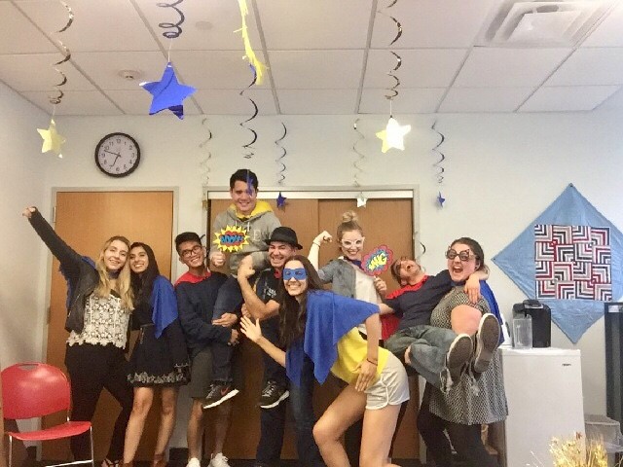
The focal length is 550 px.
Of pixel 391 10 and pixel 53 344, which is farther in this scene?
pixel 53 344

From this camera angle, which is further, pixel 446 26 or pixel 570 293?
pixel 570 293

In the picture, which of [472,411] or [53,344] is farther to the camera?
[53,344]

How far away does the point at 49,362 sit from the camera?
4141mm

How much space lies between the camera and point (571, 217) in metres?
4.17

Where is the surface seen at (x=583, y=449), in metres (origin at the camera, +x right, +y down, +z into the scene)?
(0.77, 0.61, 1.55)

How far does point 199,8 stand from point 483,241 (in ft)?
8.73

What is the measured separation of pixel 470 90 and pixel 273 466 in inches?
109

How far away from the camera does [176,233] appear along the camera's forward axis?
4.22m

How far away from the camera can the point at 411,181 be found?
4.25 metres

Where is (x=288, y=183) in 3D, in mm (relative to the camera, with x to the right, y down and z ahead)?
(-178, -391, 4262)

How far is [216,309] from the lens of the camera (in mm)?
3496

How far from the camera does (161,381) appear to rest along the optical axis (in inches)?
132

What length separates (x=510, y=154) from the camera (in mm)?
4250

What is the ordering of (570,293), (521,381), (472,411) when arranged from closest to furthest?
1. (472,411)
2. (521,381)
3. (570,293)

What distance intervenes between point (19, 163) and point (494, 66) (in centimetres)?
330

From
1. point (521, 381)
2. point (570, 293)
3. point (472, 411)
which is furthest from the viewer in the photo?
point (570, 293)

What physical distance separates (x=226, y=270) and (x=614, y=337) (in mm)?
2840

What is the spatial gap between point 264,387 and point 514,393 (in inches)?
62.2

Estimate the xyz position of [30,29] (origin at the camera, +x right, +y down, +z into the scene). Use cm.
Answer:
(-150, -109, 292)

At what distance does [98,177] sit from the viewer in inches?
169

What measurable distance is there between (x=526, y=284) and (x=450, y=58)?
1.84m

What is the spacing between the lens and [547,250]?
13.6 feet
